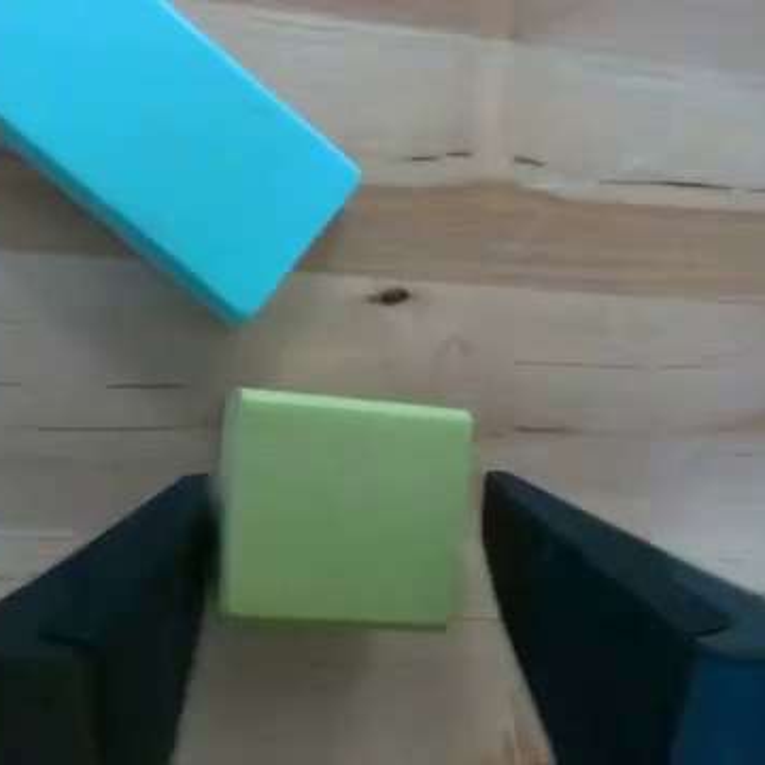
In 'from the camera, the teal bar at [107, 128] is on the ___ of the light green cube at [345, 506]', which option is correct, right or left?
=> left
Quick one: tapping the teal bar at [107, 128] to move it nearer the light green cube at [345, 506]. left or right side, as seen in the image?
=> left
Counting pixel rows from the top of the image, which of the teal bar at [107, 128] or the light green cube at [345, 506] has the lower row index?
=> the teal bar
